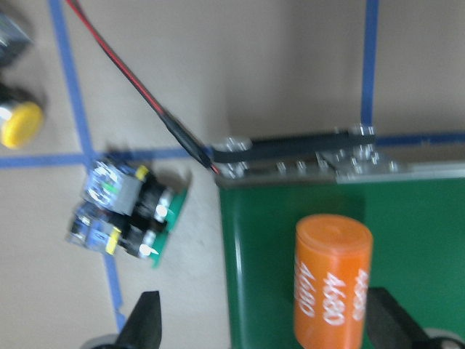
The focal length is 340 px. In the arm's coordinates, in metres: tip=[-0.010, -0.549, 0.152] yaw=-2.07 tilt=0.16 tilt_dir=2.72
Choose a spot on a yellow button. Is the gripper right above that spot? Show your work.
Yellow button: pixel (25, 123)
Spot straight below the gripper: (250, 224)
Offset right in the picture: about -0.181 m
Offset up in the picture: about 0.069 m
Picture right, in the arm's axes = (cos(yaw), sin(yaw)) = (cos(-2.07), sin(-2.07)) = (-0.479, -0.878)
Picture up, in the arm's axes = (-sin(yaw), cos(yaw)) = (0.878, -0.479)
Move = offset right * picture right + offset up * picture up = -0.181 * (-0.479, -0.878) + 0.069 * (0.878, -0.479) = (0.147, 0.126) m
New position = tip + move = (-0.010, -0.549) + (0.147, 0.126) = (0.137, -0.423) m
Distance to move = sqrt(0.147^2 + 0.126^2) = 0.194 m
Lined up (within 0.02 m)? 0.194 >= 0.02, so no
